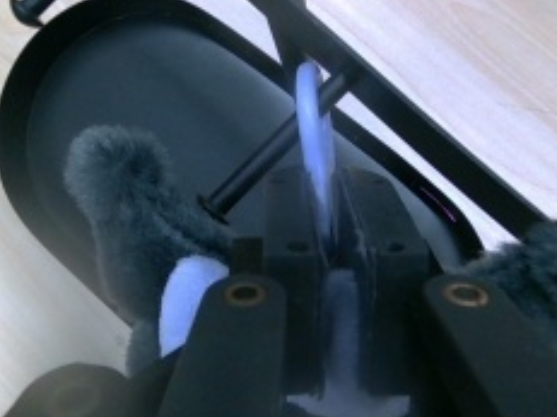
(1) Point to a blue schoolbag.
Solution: I can't answer that: there isn't a blue schoolbag in the photo.
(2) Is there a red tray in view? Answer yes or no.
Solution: No
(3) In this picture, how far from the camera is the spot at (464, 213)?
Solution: 27.6 centimetres
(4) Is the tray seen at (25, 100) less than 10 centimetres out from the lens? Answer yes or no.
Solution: No
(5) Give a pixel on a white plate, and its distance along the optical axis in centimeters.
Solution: I can't see the white plate here.
